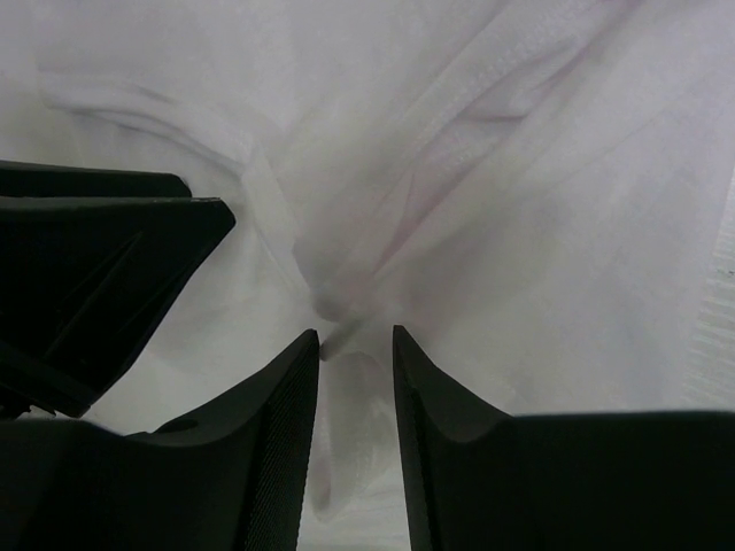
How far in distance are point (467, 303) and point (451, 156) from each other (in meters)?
0.052

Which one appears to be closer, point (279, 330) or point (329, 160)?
point (329, 160)

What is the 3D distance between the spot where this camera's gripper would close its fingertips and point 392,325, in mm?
28

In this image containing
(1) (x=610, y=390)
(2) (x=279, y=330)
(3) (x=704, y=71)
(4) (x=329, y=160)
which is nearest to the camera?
(3) (x=704, y=71)

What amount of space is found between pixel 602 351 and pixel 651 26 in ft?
0.324

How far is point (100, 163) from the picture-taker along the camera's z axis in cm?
22.1

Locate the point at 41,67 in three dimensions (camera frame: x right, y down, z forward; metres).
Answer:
(-0.164, -0.106, 0.224)

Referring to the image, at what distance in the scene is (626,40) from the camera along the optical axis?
0.130 metres

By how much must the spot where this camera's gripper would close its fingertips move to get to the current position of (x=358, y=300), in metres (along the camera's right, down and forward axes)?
(0.001, -0.011, 0.026)

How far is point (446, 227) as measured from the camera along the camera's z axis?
158 millimetres

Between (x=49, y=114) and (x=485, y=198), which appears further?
(x=49, y=114)

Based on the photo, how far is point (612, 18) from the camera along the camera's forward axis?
0.130 m

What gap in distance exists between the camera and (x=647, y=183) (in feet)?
0.443

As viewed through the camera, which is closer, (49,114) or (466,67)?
(466,67)

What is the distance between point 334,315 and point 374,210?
0.147 ft

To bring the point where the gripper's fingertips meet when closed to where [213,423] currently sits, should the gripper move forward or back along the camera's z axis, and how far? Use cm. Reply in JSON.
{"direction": "back", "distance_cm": 7.4}

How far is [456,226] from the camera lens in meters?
0.157

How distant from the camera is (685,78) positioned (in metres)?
0.127

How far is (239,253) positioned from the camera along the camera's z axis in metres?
0.199

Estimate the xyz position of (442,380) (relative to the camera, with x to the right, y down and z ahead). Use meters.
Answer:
(0.016, 0.022, 0.098)

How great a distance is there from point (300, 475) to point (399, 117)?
12.0 cm

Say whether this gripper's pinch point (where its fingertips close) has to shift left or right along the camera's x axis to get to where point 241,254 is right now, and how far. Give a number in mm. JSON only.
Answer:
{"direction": "left", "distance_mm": 51}

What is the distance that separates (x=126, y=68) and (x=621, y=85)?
7.94 inches

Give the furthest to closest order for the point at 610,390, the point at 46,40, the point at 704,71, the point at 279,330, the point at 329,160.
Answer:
1. the point at 46,40
2. the point at 279,330
3. the point at 329,160
4. the point at 610,390
5. the point at 704,71

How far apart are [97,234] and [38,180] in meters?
0.050

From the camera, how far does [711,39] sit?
123 millimetres

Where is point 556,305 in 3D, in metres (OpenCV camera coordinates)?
(0.063, 0.009, 0.152)
